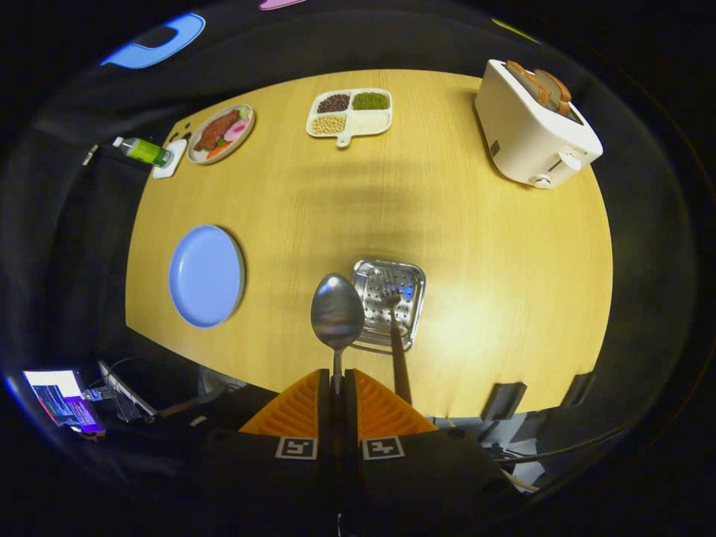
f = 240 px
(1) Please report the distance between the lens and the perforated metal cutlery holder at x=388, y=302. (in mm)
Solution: Roughly 303 mm
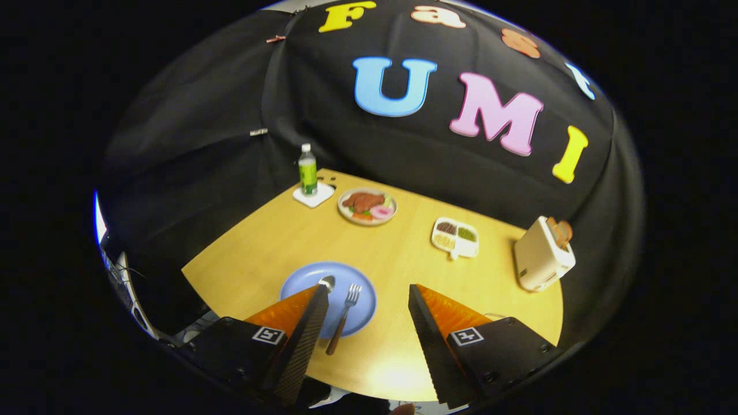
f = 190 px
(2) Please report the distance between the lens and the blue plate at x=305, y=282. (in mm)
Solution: Roughly 379 mm
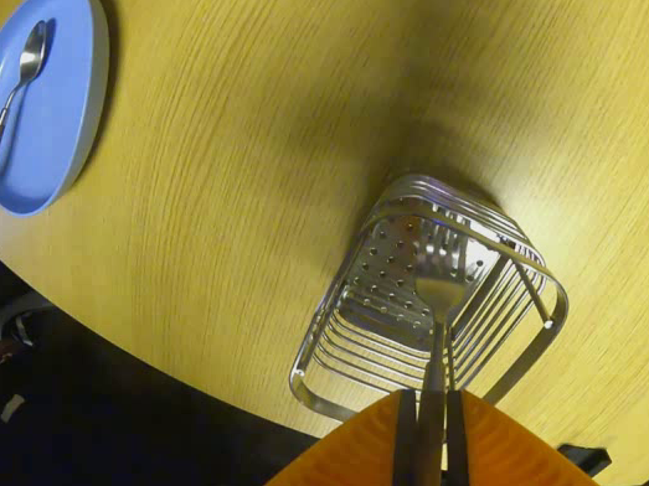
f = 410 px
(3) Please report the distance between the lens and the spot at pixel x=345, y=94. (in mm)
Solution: Roughly 206 mm
